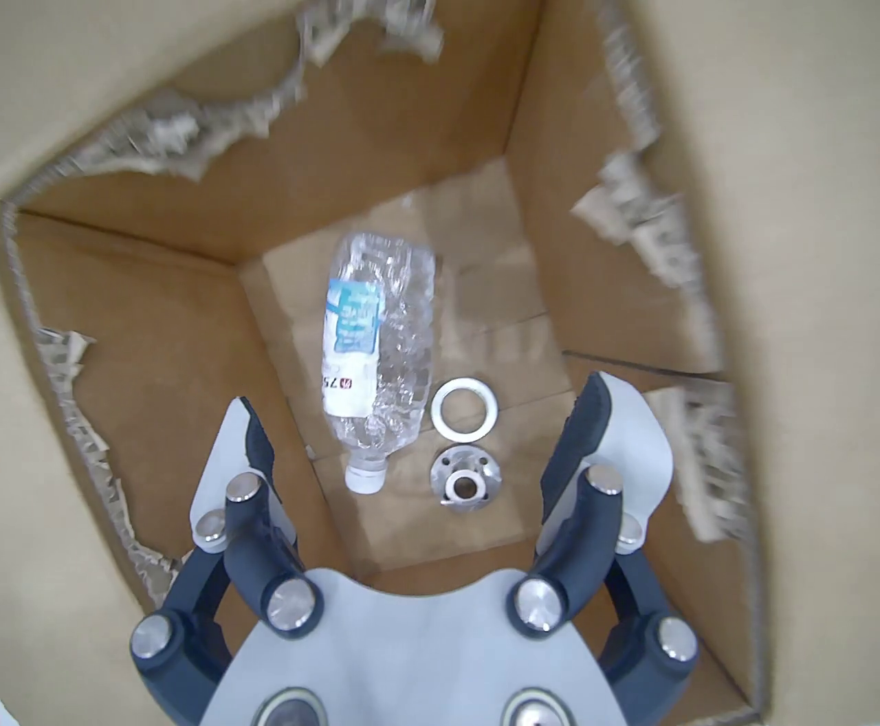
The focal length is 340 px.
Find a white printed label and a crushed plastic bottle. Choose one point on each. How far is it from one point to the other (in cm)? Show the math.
White printed label: at (355, 306), depth ≈ 21.4 cm
Crushed plastic bottle: at (380, 291), depth ≈ 22.4 cm
Difference in the image plane ≈ 1.8 cm
Depth difference = 22.4 − 21.4 = 1.0 cm
Total distance = √(difference in the image plane² + depth difference²) = √(1.8² + 1.0²) = 2.1 cm
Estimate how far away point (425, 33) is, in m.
0.11
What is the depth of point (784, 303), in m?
0.08
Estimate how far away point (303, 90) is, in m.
0.12
